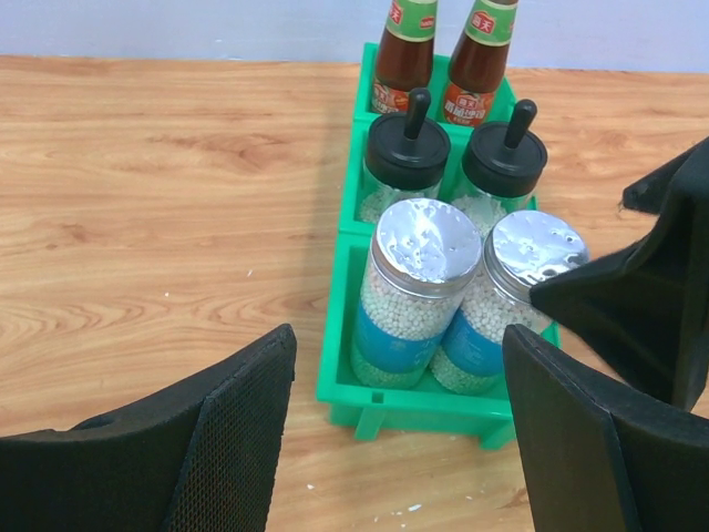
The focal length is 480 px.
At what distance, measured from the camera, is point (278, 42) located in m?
0.554

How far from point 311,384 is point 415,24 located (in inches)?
11.53

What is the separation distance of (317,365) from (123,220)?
210 millimetres

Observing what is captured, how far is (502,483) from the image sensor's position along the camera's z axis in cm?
32.2

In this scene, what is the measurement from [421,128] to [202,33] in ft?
1.073

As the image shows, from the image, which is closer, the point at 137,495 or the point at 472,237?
the point at 137,495

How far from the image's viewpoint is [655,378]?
161mm

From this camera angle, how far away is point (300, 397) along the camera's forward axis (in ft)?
1.139

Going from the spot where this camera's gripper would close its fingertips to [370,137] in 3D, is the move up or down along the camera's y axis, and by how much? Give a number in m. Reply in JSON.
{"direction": "up", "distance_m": 0.112}

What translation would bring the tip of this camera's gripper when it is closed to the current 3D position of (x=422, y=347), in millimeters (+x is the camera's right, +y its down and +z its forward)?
(26, 28, 130)

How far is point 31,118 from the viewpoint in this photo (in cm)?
48.2

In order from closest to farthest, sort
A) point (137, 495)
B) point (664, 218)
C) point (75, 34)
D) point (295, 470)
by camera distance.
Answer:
point (137, 495), point (664, 218), point (295, 470), point (75, 34)

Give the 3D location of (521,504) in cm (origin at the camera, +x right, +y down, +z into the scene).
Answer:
(11.4, 16.4, 31.4)

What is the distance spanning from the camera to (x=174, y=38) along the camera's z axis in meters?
0.536

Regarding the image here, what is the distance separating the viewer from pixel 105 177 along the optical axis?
0.449 m

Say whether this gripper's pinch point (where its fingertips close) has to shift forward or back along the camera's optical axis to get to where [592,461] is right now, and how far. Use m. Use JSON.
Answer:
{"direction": "back", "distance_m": 0.067}

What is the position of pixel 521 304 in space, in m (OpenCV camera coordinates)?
(0.090, 0.021, 0.251)

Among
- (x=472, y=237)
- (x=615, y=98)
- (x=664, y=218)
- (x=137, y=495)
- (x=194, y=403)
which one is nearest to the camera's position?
(x=137, y=495)

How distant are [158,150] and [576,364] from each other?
45.7cm

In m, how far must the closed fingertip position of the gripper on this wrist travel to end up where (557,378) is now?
0.058

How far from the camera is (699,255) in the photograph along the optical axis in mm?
109

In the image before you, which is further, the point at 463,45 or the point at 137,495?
the point at 463,45

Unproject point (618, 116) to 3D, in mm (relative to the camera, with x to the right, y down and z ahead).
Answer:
(338, -191, 579)

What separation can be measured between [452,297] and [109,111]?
42.3 cm

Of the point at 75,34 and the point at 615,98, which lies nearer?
the point at 75,34

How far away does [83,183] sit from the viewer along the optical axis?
1.455ft
